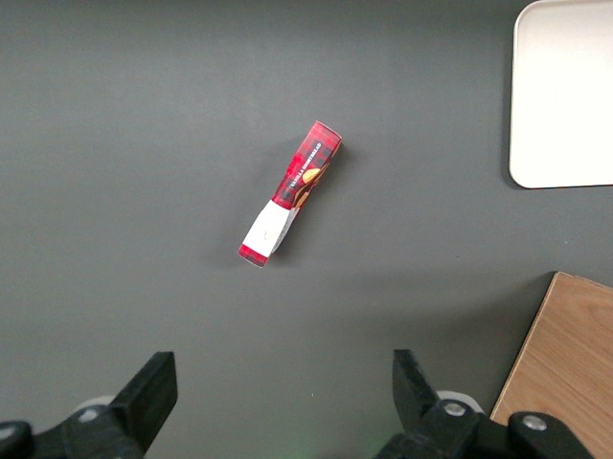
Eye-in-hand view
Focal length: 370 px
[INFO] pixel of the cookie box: x=293, y=190
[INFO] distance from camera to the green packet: not found
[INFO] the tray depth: 549mm
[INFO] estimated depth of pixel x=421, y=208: 587mm
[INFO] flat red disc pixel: not visible
